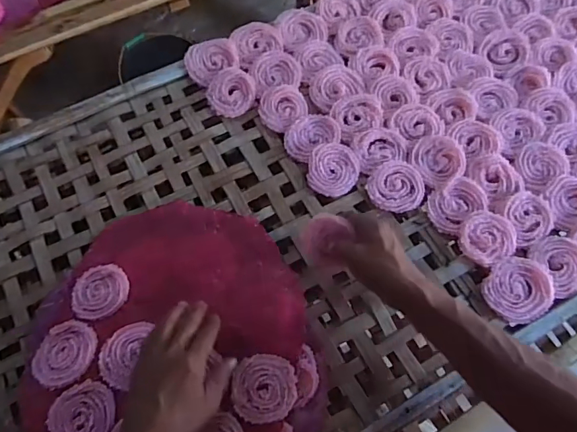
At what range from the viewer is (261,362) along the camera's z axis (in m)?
0.51

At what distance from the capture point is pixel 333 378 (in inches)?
20.11

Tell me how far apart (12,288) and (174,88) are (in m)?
0.35

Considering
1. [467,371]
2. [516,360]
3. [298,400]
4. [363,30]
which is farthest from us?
[363,30]

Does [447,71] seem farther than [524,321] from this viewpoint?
Yes

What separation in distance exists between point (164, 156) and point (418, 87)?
1.278 ft

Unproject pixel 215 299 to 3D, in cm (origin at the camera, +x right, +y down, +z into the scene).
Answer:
(-9.1, 10.5, 55.5)

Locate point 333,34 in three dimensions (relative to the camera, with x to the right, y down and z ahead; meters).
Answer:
(0.072, -0.285, 0.704)

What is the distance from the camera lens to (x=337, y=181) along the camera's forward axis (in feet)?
1.99

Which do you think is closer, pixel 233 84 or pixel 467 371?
pixel 467 371

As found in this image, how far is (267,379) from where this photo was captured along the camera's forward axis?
0.50 meters

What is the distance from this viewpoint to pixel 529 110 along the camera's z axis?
0.64 metres

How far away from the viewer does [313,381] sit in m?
0.50

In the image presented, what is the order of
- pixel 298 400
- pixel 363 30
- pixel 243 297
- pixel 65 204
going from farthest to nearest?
1. pixel 363 30
2. pixel 65 204
3. pixel 243 297
4. pixel 298 400

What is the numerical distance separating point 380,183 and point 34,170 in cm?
48.9

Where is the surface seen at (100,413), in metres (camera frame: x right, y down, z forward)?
(-0.209, 0.221, 0.492)

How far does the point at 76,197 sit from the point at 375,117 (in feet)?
1.43

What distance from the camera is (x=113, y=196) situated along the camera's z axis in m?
0.63

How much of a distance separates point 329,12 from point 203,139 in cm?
29.4

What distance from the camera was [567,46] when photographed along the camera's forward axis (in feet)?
2.20

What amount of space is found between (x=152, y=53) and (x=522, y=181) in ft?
4.37

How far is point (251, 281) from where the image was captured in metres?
0.57

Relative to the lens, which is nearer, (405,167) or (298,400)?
(298,400)
